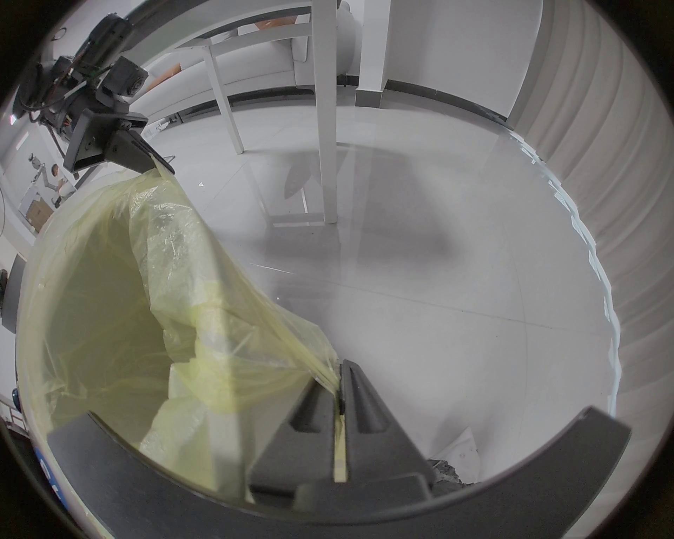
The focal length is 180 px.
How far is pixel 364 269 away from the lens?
325mm

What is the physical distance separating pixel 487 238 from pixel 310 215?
429mm

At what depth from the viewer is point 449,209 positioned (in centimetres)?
40.1

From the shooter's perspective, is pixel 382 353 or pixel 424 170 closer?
pixel 382 353

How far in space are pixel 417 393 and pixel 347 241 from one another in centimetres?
29.1

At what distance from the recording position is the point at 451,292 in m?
0.302

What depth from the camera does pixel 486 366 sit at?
0.774 ft

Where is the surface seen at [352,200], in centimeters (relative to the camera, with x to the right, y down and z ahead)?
(3.8, -16.3, 40.9)

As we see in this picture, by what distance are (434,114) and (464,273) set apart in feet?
3.684

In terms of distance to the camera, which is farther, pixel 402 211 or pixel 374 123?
pixel 374 123

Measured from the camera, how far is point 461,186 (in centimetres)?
45.2

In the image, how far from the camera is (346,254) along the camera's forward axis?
34.0 cm

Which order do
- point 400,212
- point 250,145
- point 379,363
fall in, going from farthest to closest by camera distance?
point 250,145
point 400,212
point 379,363

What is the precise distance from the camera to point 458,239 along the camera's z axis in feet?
1.172

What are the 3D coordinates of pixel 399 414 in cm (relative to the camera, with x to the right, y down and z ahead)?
(9.2, 21.2, 21.5)

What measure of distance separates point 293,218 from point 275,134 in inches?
20.36

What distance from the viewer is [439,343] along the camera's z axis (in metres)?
0.261

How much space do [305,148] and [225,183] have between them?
28.3 cm

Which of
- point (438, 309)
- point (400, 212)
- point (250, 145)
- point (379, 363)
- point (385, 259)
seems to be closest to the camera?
point (379, 363)

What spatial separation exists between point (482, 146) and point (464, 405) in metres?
1.070

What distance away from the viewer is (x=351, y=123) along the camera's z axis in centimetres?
65.1

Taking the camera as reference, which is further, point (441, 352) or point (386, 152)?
point (386, 152)

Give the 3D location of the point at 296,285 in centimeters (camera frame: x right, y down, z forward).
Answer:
(-7.0, 2.6, 31.2)
